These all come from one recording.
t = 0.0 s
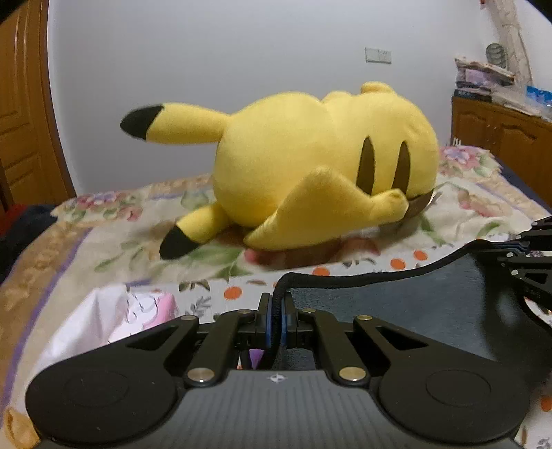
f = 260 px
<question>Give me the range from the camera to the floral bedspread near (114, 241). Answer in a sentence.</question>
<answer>The floral bedspread near (114, 241) lies at roughly 43.5 centimetres from the camera.</answer>
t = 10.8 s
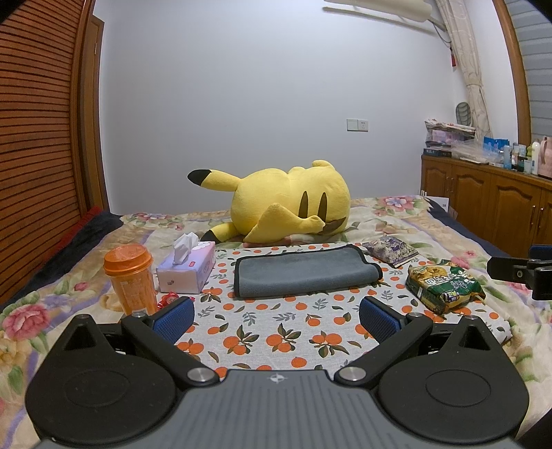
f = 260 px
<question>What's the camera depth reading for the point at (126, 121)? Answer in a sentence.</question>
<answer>The range from the camera to the point at (126, 121) is 155.9 centimetres.</answer>
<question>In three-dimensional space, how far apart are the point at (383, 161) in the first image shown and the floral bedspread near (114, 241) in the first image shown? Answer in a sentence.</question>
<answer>The Euclidean distance from the point at (383, 161) in the first image shown to the floral bedspread near (114, 241) in the first image shown measures 50.4 centimetres.</answer>
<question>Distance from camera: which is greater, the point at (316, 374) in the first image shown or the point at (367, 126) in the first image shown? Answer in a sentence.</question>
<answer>Of the point at (316, 374) in the first image shown and the point at (367, 126) in the first image shown, the camera is farther from the point at (367, 126) in the first image shown.</answer>
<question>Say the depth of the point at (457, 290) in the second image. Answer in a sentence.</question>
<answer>The point at (457, 290) in the second image appears at a camera distance of 38.8 centimetres.</answer>
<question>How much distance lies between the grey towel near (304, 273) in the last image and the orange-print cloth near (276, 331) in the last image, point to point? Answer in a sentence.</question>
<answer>distance from the grey towel near (304, 273) in the last image to the orange-print cloth near (276, 331) in the last image is roughly 17.5 centimetres</answer>
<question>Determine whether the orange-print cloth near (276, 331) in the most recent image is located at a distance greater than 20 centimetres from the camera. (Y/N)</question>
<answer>Y</answer>
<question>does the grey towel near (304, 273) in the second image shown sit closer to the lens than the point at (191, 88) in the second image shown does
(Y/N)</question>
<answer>Y</answer>
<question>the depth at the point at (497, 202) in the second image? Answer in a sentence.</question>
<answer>The distance from the camera to the point at (497, 202) in the second image is 106.5 centimetres.</answer>
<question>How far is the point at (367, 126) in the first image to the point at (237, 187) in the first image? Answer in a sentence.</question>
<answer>As the crow flies, the point at (367, 126) in the first image to the point at (237, 187) in the first image is 21.5 centimetres.</answer>
